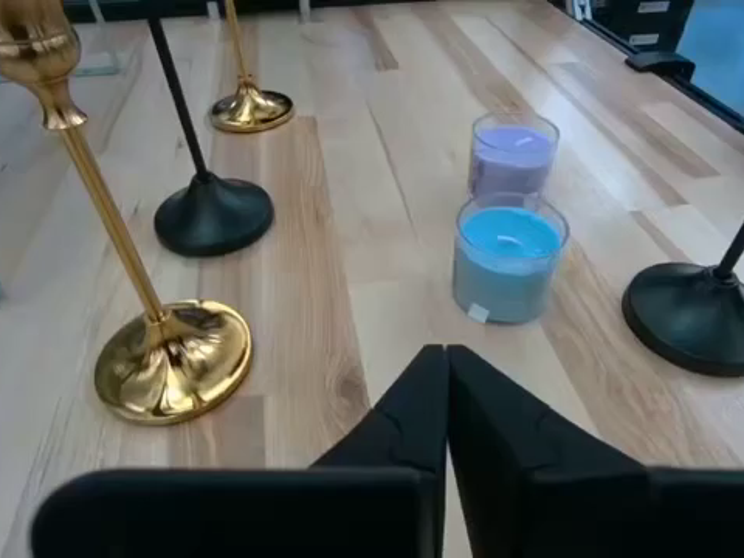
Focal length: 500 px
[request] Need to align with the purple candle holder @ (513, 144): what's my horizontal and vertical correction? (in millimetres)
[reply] 57 mm to the right, 31 mm up
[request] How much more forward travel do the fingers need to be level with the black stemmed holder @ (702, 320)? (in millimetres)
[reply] Approximately 119 mm
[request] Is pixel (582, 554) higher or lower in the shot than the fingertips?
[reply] Lower
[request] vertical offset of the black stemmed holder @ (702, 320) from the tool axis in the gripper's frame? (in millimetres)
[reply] 41 mm down
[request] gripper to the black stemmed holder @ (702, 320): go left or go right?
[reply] Right
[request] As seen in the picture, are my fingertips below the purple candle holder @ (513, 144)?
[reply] Yes
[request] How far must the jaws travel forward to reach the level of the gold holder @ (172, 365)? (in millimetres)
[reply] Approximately 95 mm
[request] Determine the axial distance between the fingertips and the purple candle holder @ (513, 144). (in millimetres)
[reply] Approximately 219 mm
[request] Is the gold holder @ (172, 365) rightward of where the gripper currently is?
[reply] No
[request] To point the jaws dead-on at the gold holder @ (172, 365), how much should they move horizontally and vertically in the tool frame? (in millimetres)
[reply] 110 mm to the left, 52 mm down
